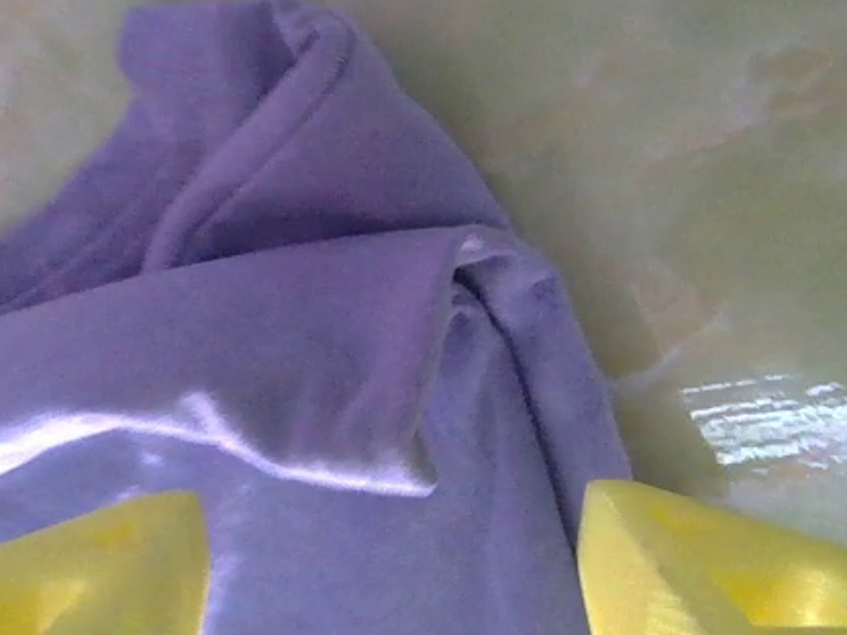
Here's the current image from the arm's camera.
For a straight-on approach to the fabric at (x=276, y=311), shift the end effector 1.7 cm to the left and 1.1 cm up.
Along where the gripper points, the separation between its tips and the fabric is 3.0 cm.
